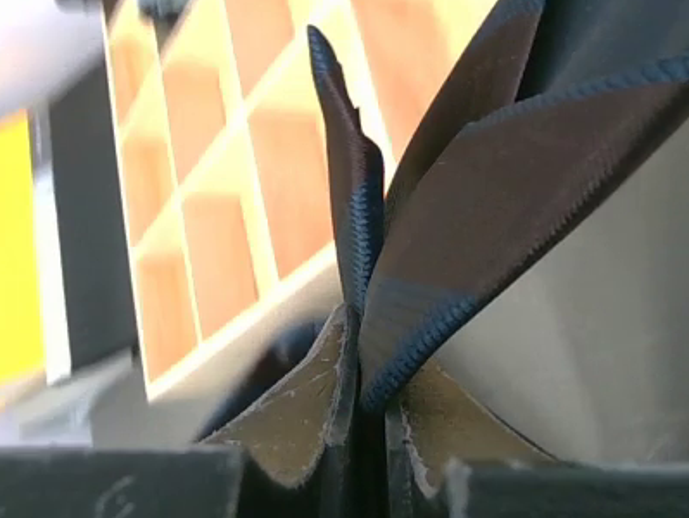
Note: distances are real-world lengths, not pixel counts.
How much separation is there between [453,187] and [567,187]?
0.025 m

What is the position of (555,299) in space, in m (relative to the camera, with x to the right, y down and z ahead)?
(0.085, 0.016, 0.270)

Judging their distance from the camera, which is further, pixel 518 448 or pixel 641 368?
pixel 641 368

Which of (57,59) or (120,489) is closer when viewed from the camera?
(120,489)

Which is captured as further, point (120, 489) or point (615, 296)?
point (615, 296)

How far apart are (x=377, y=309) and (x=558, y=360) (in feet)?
0.611

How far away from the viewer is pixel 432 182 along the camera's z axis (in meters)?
0.101

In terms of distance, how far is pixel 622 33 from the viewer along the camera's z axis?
7.5 cm

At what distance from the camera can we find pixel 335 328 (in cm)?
12.7

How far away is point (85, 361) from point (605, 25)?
0.673m

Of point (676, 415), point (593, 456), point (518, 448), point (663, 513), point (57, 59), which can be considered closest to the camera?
point (663, 513)

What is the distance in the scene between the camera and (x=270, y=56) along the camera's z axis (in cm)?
41.7

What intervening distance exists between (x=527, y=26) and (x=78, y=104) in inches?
28.39

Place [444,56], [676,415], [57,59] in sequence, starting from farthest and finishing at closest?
[57,59] → [444,56] → [676,415]

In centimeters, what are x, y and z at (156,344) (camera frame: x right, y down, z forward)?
(-14.3, 6.5, 53.2)

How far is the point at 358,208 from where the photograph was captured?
0.117 metres

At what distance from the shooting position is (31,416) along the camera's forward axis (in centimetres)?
82.1

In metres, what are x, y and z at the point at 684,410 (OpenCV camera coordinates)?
(0.116, 0.051, 0.224)

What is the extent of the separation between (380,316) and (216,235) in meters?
0.385

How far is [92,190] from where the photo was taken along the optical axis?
2.273 feet

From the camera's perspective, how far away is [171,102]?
1.632ft

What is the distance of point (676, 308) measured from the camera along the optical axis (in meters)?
0.227

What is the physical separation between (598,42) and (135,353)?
67.0cm
